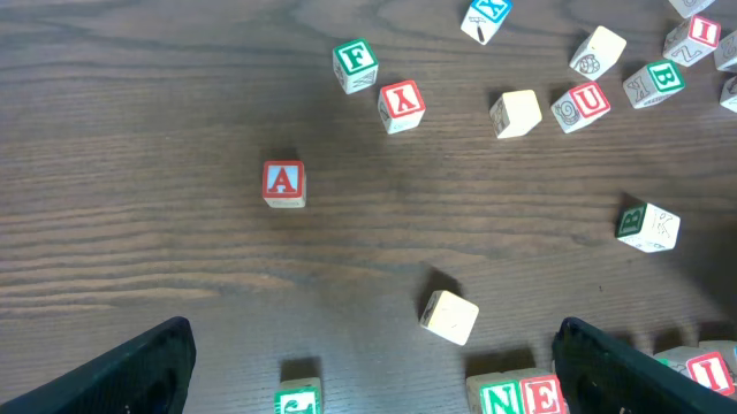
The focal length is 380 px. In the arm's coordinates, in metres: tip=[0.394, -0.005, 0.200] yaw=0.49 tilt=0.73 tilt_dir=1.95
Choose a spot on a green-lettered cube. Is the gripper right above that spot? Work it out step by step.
Green-lettered cube: pixel (648, 224)
Where the gripper would land: (343, 320)
Gap right in the image ≈ 0.246 m
Gap up in the image ≈ 0.076 m
Image right, in the arm's axes = (cos(yaw), sin(yaw)) = (cos(0.49), sin(0.49)) = (0.882, 0.471)
Image up, in the arm's axes = (-sin(yaw), cos(yaw)) = (-0.471, 0.882)
Move = gap right * image right + gap up * image up = 0.246 * (0.882, 0.471) + 0.076 * (-0.471, 0.882) = (0.181, 0.183) m
Target = tip + move = (0.394, -0.005) + (0.181, 0.183) = (0.575, 0.178) m
Length of the move = sqrt(0.181^2 + 0.183^2) = 0.257 m
Lined up (within 0.02 m)? 0.257 >= 0.02, so no
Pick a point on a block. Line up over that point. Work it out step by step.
Block: pixel (600, 51)
Where the gripper would land: (343, 320)
Gap right in the image ≈ 0.229 m
Gap up in the image ≈ 0.240 m
Image right, in the arm's axes = (cos(yaw), sin(yaw)) = (cos(0.49), sin(0.49)) = (0.882, 0.471)
Image up, in the arm's axes = (-sin(yaw), cos(yaw)) = (-0.471, 0.882)
Move = gap right * image right + gap up * image up = 0.229 * (0.882, 0.471) + 0.240 * (-0.471, 0.882) = (0.089, 0.320) m
Target = tip + move = (0.394, -0.005) + (0.089, 0.320) = (0.483, 0.315) m
Length of the move = sqrt(0.089^2 + 0.320^2) = 0.332 m
Already lined up (within 0.02 m)? 0.332 >= 0.02, so no
